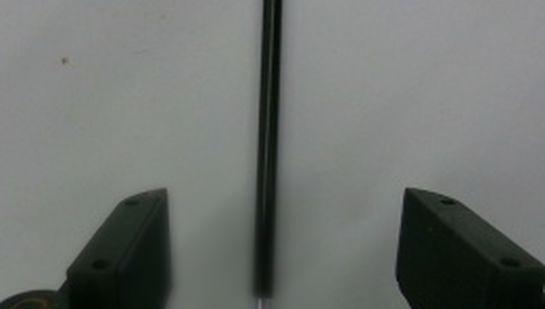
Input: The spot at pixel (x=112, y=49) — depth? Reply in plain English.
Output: The distance from the camera to the spot at pixel (x=112, y=49) is 142 mm.
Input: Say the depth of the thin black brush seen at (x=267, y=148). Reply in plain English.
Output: From the viewpoint of this photo, the thin black brush seen at (x=267, y=148) is 136 mm away.
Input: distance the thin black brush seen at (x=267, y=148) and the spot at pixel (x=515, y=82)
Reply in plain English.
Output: The distance separating the thin black brush seen at (x=267, y=148) and the spot at pixel (x=515, y=82) is roughly 74 mm.
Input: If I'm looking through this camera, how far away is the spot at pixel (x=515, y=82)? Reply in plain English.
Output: The spot at pixel (x=515, y=82) lies at roughly 135 mm from the camera.
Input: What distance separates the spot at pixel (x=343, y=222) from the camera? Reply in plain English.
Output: Measured from the camera, the spot at pixel (x=343, y=222) is 135 mm away.
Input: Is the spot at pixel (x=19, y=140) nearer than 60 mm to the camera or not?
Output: no
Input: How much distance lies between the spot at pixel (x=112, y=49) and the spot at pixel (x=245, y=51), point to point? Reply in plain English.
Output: The segment joining the spot at pixel (x=112, y=49) and the spot at pixel (x=245, y=51) has a length of 42 mm.
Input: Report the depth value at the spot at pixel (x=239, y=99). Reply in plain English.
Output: The distance between the lens and the spot at pixel (x=239, y=99) is 139 mm.
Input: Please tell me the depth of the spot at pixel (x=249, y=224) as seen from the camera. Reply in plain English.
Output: The spot at pixel (x=249, y=224) lies at roughly 136 mm from the camera.
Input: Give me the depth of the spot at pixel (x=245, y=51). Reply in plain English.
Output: The estimated depth of the spot at pixel (x=245, y=51) from the camera is 140 mm.
